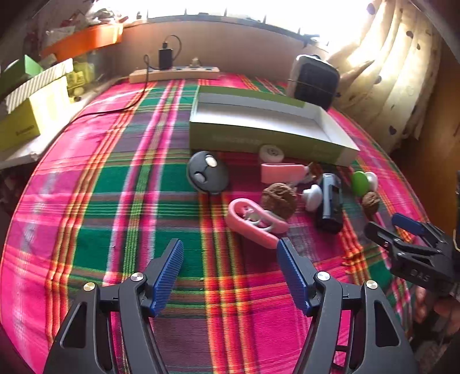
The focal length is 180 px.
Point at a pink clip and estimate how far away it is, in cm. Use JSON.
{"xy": [256, 223], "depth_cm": 13.2}
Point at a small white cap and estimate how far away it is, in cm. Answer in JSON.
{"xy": [269, 153], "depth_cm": 18.2}
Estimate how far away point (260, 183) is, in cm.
17.8
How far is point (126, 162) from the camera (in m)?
0.170
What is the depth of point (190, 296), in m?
0.103
